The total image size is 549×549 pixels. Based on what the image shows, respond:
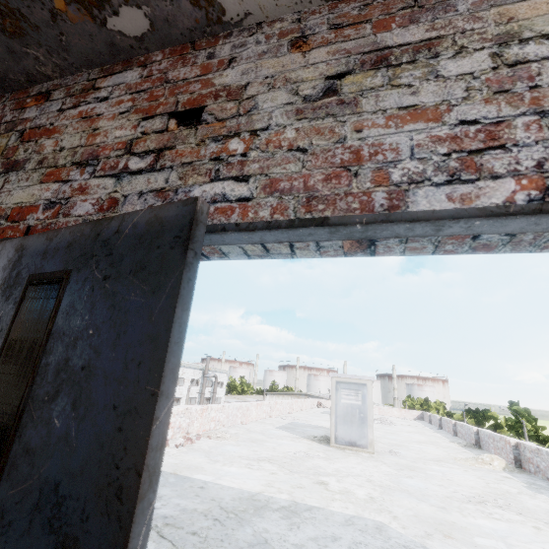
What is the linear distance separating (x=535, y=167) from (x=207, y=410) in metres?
11.8

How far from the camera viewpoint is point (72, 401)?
747 millimetres

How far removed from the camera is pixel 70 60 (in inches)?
60.8

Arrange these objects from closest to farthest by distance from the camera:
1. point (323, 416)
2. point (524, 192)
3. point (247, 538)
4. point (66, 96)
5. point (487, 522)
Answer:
point (524, 192), point (66, 96), point (247, 538), point (487, 522), point (323, 416)

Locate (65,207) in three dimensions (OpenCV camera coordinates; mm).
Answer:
(-872, -282, 1257)

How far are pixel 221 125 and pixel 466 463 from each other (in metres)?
13.3

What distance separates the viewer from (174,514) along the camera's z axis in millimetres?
4306

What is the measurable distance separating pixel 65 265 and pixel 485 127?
4.26 feet

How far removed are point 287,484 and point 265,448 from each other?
10.7ft

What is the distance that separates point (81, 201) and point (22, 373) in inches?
27.2

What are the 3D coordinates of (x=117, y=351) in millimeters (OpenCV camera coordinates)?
(-371, 179, 737)

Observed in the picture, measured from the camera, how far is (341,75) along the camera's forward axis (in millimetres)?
1087

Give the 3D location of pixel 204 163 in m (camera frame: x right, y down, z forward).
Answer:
(-0.26, -0.41, 1.12)

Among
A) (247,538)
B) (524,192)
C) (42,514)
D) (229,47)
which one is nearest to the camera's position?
(42,514)

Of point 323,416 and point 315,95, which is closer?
point 315,95

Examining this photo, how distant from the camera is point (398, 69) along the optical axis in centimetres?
103

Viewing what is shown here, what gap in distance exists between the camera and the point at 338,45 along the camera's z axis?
3.74 feet

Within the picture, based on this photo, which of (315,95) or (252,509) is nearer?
(315,95)

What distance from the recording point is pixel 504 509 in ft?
21.2

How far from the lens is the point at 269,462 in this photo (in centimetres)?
777

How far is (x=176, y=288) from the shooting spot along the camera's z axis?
72 centimetres

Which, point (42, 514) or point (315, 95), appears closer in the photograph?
point (42, 514)

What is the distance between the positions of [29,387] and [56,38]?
64.3 inches
